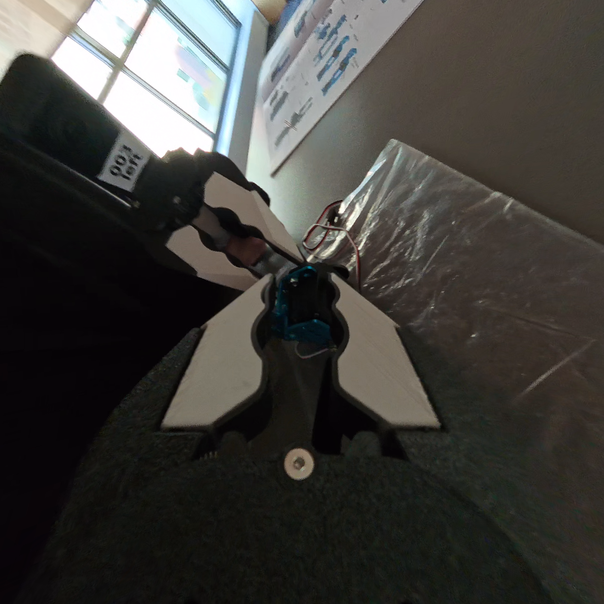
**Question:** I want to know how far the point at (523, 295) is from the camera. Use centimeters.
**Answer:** 11.6 cm

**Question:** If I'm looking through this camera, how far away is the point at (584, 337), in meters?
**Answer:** 0.098 m

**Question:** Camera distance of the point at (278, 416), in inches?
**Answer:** 8.3 in

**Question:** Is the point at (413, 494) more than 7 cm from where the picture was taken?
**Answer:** no

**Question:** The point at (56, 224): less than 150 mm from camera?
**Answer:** no

